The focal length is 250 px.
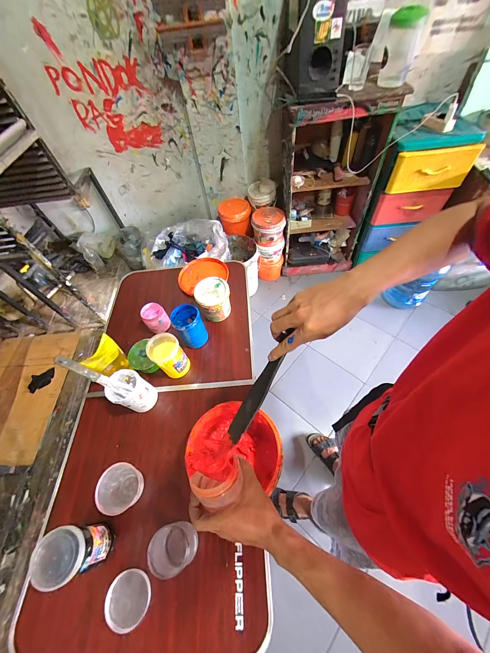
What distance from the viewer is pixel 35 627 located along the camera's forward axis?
533 millimetres

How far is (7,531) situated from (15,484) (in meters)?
0.190

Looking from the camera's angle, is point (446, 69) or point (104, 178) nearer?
point (446, 69)

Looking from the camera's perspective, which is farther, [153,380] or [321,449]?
[321,449]

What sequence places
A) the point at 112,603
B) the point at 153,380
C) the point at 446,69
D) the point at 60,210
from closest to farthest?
the point at 112,603
the point at 153,380
the point at 446,69
the point at 60,210

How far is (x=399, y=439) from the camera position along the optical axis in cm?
31.8

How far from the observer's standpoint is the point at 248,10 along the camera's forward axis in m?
1.007

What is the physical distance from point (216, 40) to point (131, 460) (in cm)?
170.7

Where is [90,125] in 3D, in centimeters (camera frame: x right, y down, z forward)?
(-90.8, -118.1, 144.0)

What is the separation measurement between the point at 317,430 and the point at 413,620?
3.737 feet

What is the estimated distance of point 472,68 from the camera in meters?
1.225

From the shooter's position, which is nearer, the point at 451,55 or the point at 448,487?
the point at 448,487

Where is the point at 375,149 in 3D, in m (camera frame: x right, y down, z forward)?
(0.661, -0.900, 1.249)

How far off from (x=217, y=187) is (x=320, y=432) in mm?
1711

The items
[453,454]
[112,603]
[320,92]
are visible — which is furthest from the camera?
[320,92]

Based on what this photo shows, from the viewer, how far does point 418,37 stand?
956mm

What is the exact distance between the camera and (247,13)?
102.4cm

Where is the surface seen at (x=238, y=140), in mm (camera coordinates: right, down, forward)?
(-38, -1116, 1469)

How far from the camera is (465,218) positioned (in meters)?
0.358

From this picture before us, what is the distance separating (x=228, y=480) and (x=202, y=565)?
402 millimetres

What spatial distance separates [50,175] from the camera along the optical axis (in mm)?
1370

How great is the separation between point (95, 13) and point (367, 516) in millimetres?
2004

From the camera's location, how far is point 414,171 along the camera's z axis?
3.950 feet
